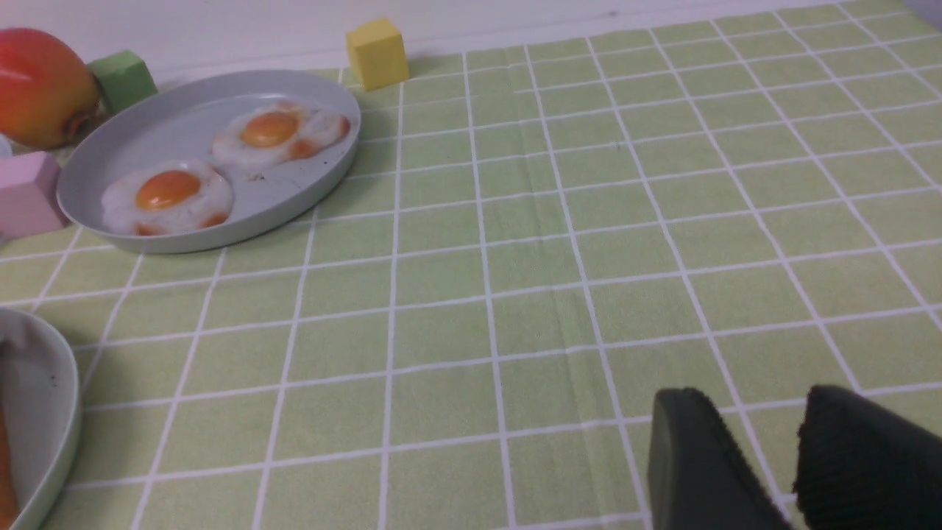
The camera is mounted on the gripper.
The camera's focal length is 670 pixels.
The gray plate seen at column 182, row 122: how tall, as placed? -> 2.0 centimeters
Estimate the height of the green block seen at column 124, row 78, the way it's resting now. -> 3.5 centimeters
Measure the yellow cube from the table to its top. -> 3.5 centimeters
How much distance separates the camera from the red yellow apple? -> 43.4 centimeters
